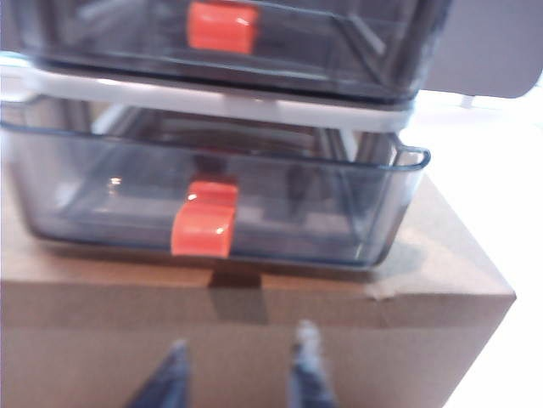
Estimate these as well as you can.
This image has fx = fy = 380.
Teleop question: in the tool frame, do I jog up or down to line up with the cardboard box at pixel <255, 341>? Down.
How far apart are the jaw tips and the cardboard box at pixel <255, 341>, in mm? 58 mm.
